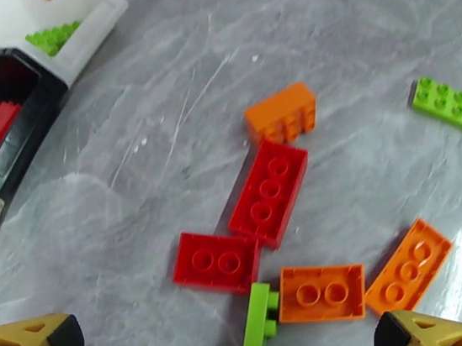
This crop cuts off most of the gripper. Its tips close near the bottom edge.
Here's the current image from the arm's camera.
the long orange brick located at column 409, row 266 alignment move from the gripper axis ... Right 10.9 cm, down 5.9 cm.
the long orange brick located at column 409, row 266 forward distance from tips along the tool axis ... 8.0 cm.
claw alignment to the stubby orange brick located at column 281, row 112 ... Right 3.3 cm, up 0.7 cm.
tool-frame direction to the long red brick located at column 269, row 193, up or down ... Down.
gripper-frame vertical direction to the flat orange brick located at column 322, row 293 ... Down.
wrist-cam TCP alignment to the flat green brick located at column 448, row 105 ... Right 17.1 cm, up 1.7 cm.
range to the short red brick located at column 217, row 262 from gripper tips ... 11.2 cm.
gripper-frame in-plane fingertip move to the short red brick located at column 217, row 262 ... Left 0.9 cm, down 6.0 cm.
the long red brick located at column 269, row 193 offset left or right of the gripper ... Right 2.3 cm.
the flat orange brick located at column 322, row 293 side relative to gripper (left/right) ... Right.
